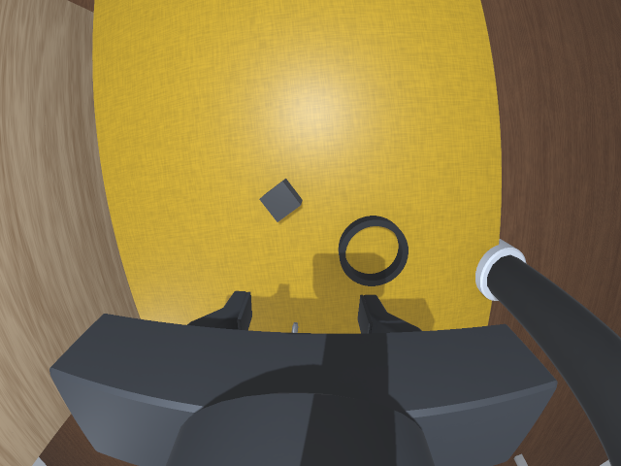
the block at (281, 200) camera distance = 0.36 m
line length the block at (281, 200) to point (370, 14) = 0.28 m
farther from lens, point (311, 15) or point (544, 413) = Point (544, 413)
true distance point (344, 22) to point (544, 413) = 2.76 m
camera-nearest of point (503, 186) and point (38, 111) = Point (38, 111)
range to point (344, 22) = 0.33 m
